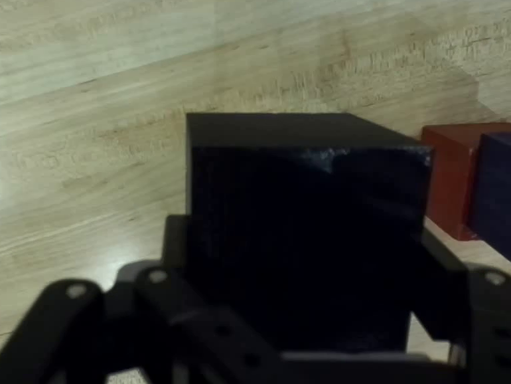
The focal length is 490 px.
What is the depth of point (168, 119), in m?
0.28
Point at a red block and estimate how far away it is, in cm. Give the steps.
Location: (446, 178)
Endpoints: (433, 221), (477, 123)
Size in the image = √((477 - 433)² + (221 - 123)²) = 107 px
Actual size ≈ 6.1 cm
Distance = focal length · actual size / size in the image = 490 · 6.1 / 107 = 27.9 cm
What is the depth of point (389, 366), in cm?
9.3
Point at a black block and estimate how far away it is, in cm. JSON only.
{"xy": [309, 194], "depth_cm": 13.5}
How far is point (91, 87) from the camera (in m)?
0.27
